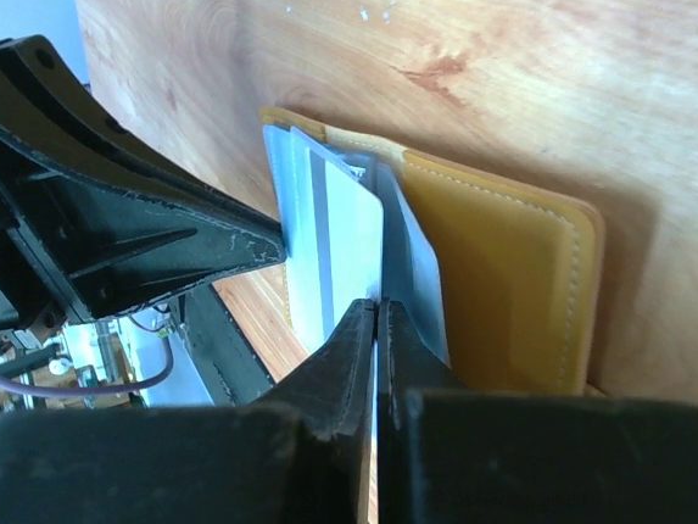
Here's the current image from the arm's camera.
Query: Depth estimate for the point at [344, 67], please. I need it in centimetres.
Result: It's about 16.6cm away.
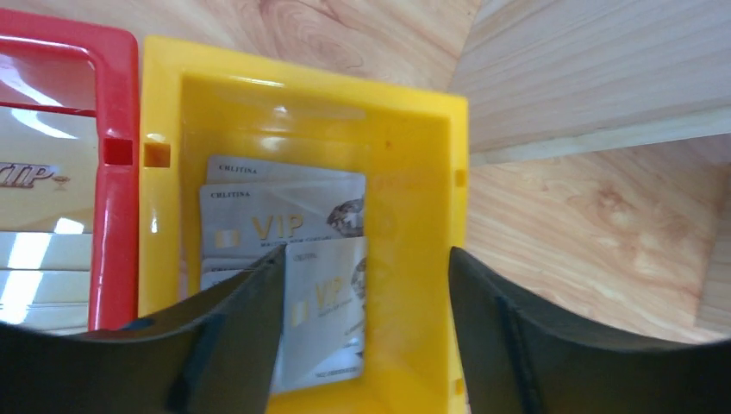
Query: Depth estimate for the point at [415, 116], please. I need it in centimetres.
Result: It's about 15.9cm away.
